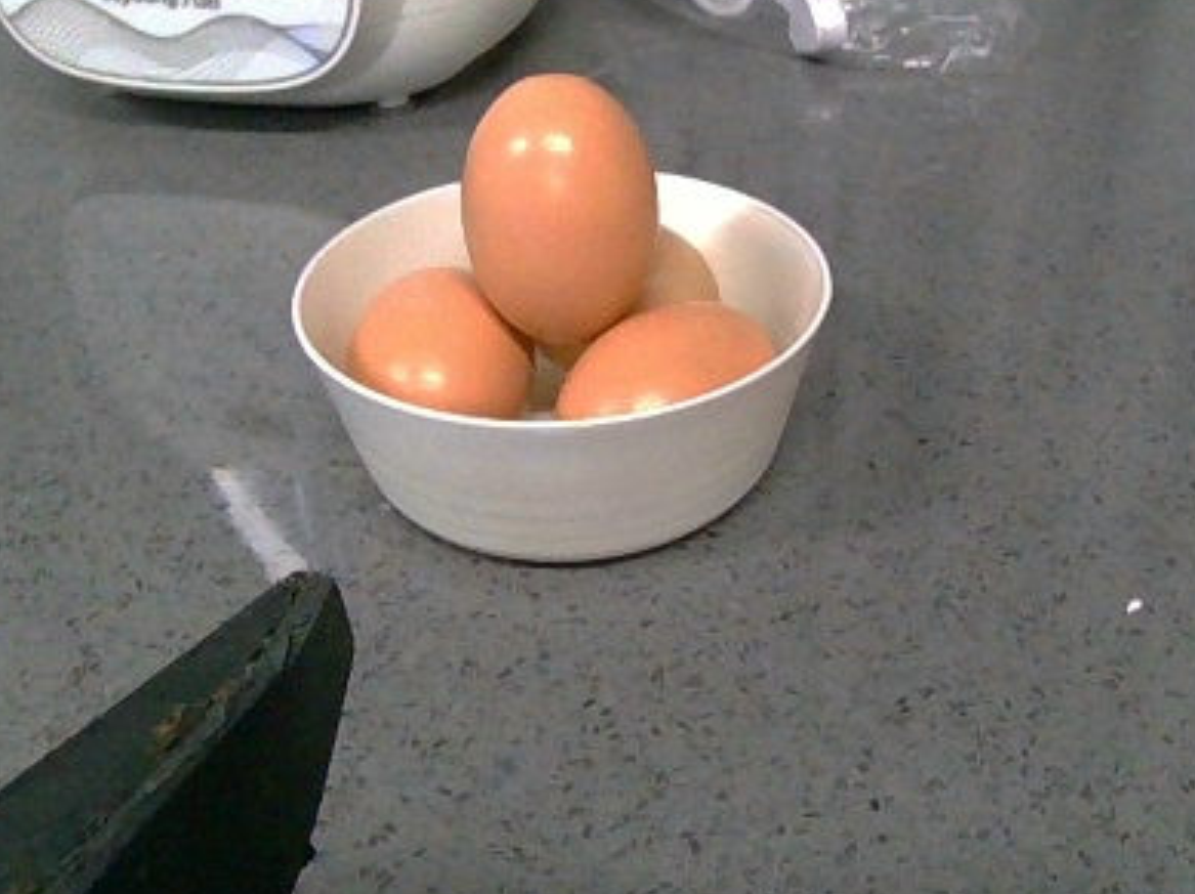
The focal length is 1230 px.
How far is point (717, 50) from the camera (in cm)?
56.1
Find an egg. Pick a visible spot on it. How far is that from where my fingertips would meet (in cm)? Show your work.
Where the fingertips would meet: pixel (820, 612), depth ≈ 10.0 cm
Egg: pixel (560, 207), depth ≈ 25.5 cm
Ahead = object depth - fingertip depth = 25.5 - 10.0 = 15.5 cm
Right of the fingertips ≈ -4.2 cm
Down from the fingertips ≈ -5.0 cm
Straight-line distance = √(ahead² + right² + down²) = √(15.5² + (-4.2)² + (-5.0)²) = 16.8 cm
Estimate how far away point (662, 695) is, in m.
0.230
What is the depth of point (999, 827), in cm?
20.6
